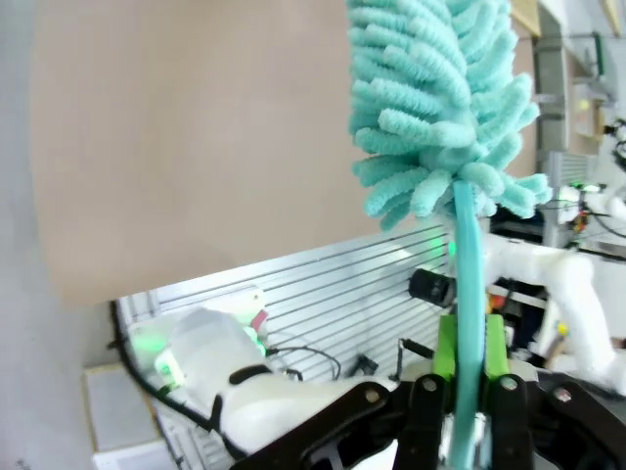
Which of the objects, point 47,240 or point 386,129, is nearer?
point 386,129

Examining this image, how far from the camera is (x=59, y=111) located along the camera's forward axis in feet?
0.951

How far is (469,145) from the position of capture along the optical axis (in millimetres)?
130

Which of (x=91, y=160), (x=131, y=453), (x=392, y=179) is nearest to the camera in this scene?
(x=392, y=179)

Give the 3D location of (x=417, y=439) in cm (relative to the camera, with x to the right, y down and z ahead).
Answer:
(2.7, 5.1, 7.9)

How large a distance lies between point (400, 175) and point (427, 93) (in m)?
0.037

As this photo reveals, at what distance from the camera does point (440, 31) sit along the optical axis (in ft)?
0.397

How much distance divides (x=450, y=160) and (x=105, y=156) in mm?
372

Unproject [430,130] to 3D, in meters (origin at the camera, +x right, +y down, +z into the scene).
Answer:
(0.045, -0.041, 0.125)

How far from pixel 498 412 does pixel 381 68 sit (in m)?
0.136

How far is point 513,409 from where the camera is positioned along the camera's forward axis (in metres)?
0.081

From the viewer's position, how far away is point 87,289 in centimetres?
35.6

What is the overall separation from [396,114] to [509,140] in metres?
0.053

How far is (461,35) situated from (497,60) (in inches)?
0.77

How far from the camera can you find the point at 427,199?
12.9 centimetres

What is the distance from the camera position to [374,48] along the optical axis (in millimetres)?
137

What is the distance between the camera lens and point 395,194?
145 millimetres

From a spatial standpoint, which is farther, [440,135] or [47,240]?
[47,240]

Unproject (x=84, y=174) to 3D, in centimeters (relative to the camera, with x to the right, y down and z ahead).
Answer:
(-25.5, -7.3, 33.5)

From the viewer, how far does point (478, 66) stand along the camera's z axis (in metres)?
0.132

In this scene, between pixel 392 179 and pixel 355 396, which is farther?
pixel 392 179

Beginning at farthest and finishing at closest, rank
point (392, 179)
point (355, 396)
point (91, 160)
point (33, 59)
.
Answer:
1. point (91, 160)
2. point (33, 59)
3. point (392, 179)
4. point (355, 396)
